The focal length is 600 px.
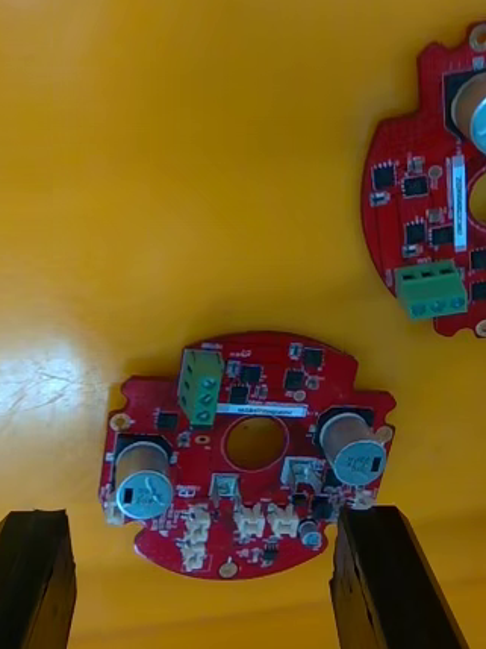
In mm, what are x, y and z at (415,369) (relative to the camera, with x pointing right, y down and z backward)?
(55, 14, -197)

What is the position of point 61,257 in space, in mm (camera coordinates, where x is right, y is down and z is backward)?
(-48, -18, -155)

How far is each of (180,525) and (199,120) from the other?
127 millimetres

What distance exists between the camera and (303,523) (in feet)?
0.68

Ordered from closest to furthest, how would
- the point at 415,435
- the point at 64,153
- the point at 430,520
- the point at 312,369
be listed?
the point at 64,153
the point at 312,369
the point at 415,435
the point at 430,520

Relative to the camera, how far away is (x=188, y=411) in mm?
172

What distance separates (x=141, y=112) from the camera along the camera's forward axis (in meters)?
0.14

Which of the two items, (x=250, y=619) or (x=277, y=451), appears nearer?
(x=277, y=451)

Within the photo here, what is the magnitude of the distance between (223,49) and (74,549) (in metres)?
0.18

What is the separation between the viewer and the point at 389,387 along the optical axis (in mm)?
199

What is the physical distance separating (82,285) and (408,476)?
0.14 m

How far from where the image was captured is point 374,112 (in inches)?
5.76

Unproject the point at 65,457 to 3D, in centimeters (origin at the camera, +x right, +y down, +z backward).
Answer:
(-5.7, 4.2, -19.4)

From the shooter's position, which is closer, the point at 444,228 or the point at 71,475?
the point at 444,228

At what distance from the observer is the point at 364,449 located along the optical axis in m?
0.18

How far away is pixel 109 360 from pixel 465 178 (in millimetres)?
110

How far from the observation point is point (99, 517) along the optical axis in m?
0.21

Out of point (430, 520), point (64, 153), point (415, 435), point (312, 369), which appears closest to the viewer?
point (64, 153)

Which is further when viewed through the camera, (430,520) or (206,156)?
(430,520)

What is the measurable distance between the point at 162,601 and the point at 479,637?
125 mm

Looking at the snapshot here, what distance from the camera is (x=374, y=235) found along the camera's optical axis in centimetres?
16.3

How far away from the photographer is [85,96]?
5.21 inches
